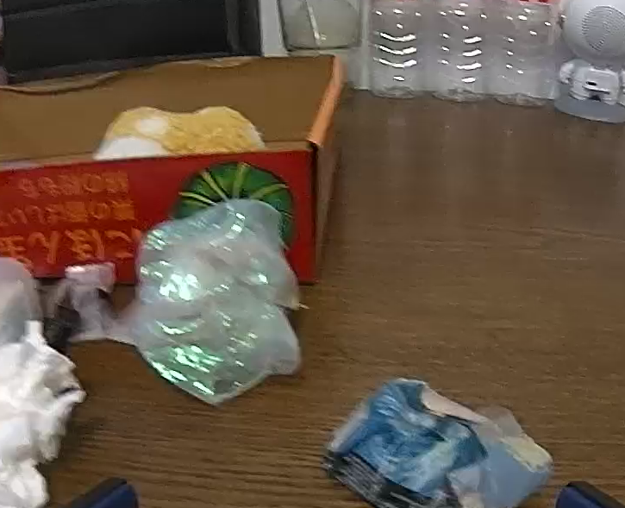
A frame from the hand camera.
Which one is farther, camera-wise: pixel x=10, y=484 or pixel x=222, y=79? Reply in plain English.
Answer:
My answer is pixel x=222, y=79.
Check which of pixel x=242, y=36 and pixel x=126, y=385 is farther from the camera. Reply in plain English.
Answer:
I'd go with pixel x=242, y=36.
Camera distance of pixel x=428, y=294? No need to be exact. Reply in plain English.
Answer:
Looks like 30 cm.
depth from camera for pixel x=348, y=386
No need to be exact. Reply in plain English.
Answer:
Roughly 25 cm from the viewpoint.
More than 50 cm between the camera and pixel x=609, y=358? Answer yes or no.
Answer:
No
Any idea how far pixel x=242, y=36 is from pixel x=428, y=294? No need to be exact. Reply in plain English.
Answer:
I get 39 cm.
